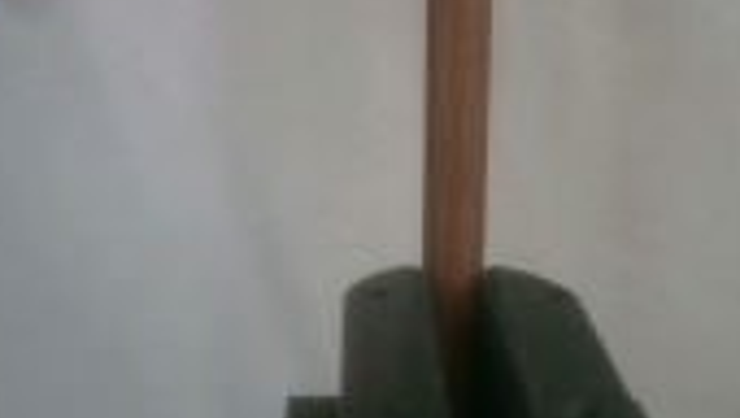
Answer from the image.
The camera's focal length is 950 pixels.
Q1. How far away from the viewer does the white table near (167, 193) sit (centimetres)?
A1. 16.5

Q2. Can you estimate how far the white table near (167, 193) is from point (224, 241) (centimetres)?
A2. 1.3

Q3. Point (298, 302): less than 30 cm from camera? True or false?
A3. True.

